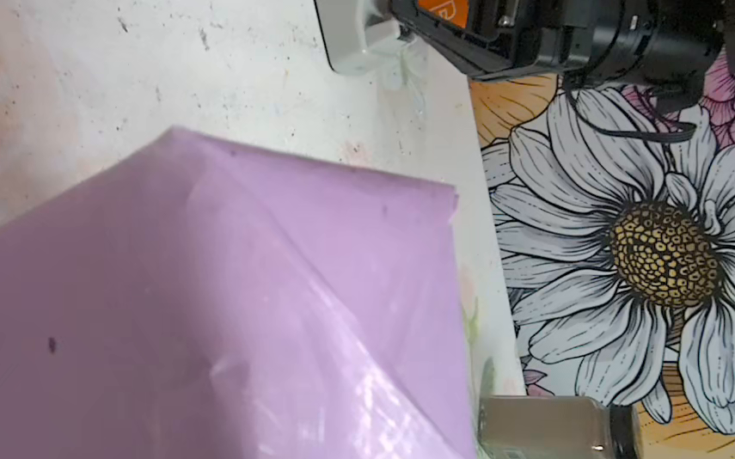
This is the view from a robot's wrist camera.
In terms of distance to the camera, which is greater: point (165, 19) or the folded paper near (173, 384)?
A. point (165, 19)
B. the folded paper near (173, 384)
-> A
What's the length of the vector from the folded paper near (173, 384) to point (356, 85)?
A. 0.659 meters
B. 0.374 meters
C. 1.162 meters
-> B
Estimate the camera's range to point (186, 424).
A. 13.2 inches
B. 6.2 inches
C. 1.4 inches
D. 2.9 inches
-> D
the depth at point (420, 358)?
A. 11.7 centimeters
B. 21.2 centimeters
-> A
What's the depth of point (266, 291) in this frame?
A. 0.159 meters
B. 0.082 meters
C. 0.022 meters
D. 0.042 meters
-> B
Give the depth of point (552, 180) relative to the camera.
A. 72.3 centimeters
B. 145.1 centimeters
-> A
